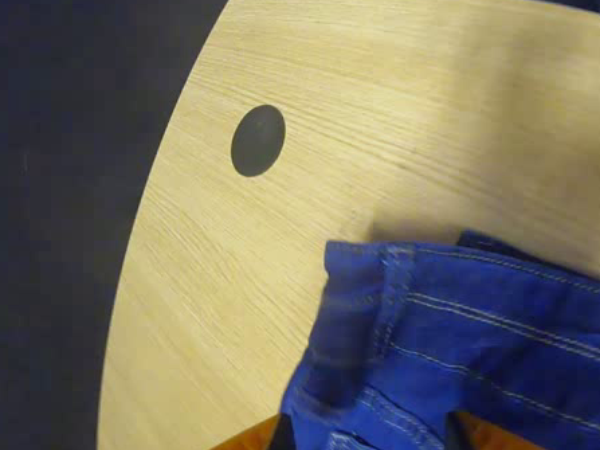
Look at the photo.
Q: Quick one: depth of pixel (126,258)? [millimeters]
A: 407 mm.
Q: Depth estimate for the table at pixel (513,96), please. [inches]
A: 6.8 in.
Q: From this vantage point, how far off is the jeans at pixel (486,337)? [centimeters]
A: 15.9 cm.
